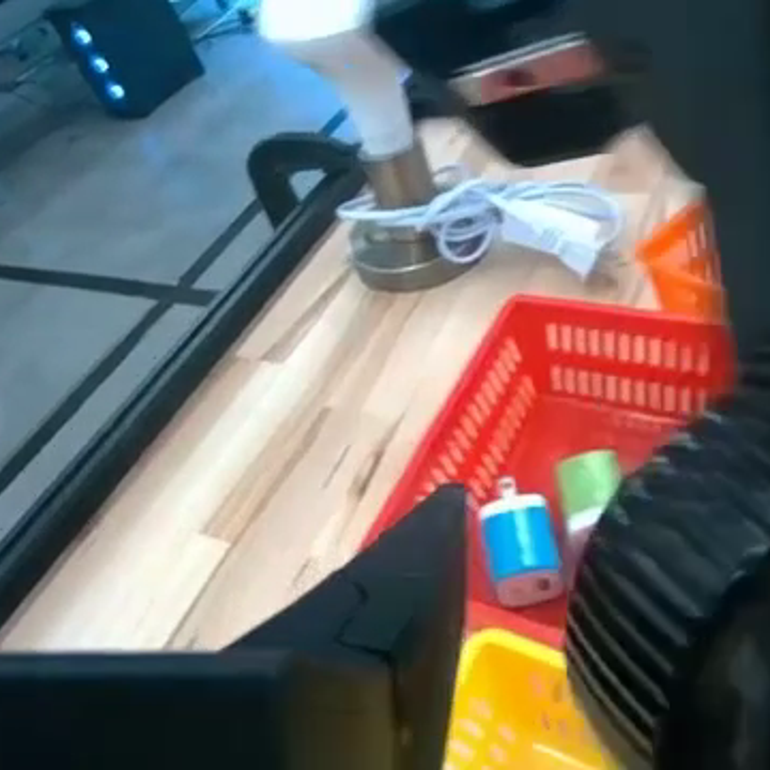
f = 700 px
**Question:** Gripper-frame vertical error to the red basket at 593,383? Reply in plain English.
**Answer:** You'd move 55 millimeters down.

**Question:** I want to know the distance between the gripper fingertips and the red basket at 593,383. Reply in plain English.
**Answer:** About 230 millimeters straight-line.

